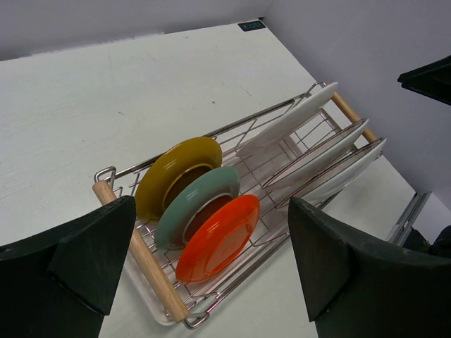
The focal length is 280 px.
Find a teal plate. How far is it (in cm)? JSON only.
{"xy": [216, 186], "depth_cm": 33.8}
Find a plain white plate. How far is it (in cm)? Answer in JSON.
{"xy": [285, 124], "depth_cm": 38.8}
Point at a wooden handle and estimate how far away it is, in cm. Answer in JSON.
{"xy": [157, 278], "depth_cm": 23.9}
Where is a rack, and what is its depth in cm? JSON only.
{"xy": [174, 302], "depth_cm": 23.5}
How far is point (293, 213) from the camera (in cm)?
13.8
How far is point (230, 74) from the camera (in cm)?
68.9
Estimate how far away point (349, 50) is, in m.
0.786
